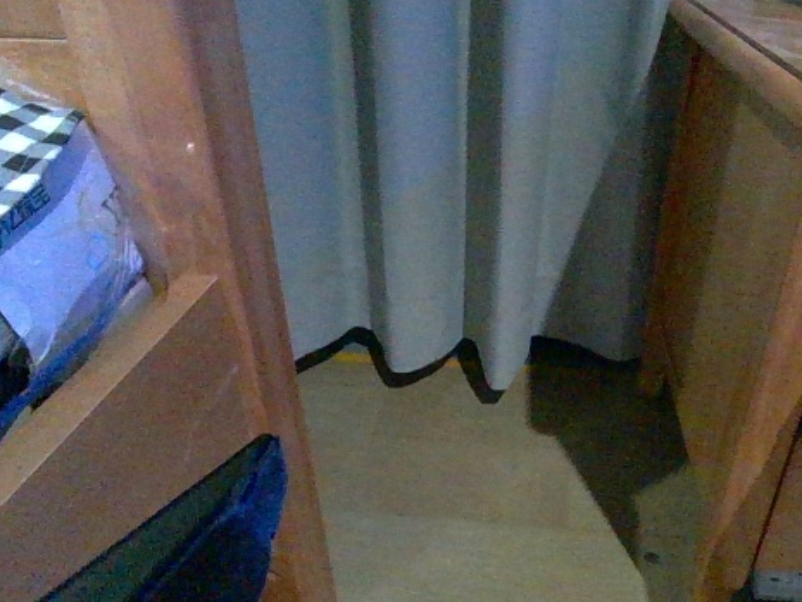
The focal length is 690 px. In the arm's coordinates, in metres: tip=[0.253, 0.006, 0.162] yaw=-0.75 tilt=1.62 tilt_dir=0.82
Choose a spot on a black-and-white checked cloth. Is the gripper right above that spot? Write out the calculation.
Black-and-white checked cloth: at (2, 138)
Where the gripper would land: below the picture
Offset right in the picture ≈ -0.228 m
Offset up in the picture ≈ 0.227 m
Picture right, in the arm's axes = (cos(yaw), sin(yaw)) = (cos(-0.75), sin(-0.75)) = (0.732, -0.682)
Picture up, in the arm's axes = (-sin(yaw), cos(yaw)) = (0.682, 0.732)
Move = offset right · picture right + offset up · picture up = -0.228 · (0.732, -0.682) + 0.227 · (0.682, 0.732) = (-0.012, 0.322) m
Goal = tip + move = (0.253, 0.006) + (-0.012, 0.322) = (0.241, 0.328) m
Length of the move = √((-0.012)² + 0.322²) = 0.322 m
Lined up (within 0.02 m)? 0.322 ≥ 0.02, so no
